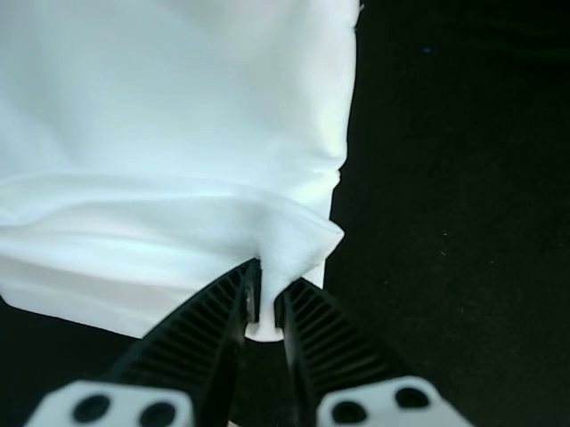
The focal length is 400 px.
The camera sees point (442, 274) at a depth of 0.174 meters.
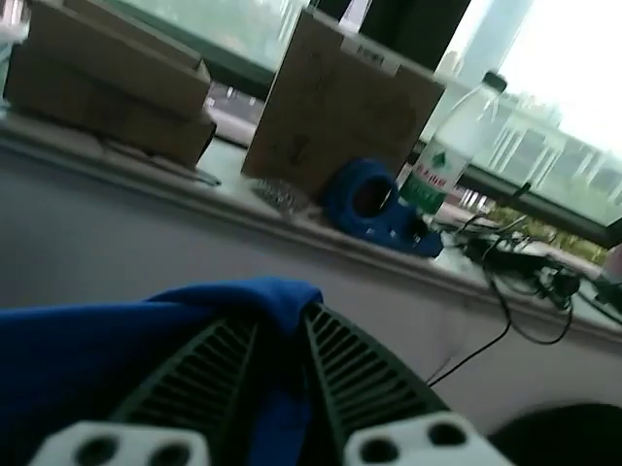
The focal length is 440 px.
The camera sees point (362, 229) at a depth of 0.516 meters.
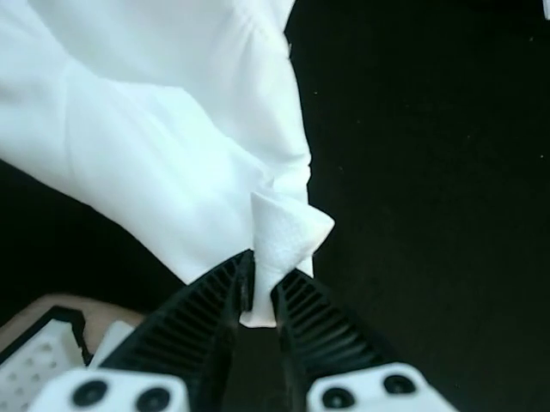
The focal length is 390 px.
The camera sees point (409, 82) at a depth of 0.200 meters.
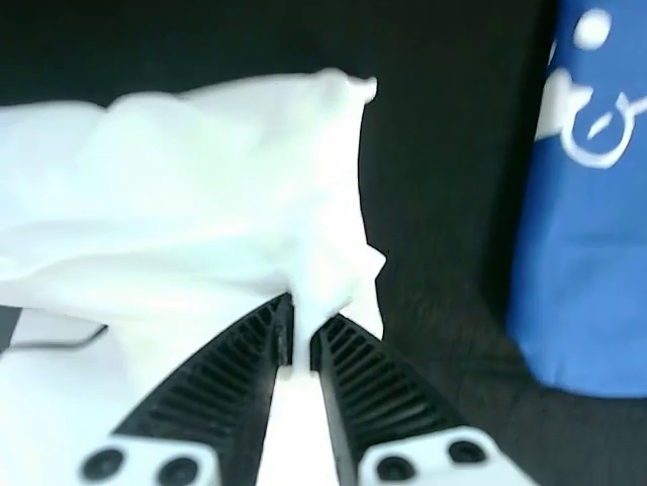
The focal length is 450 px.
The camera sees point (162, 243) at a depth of 0.156 meters.
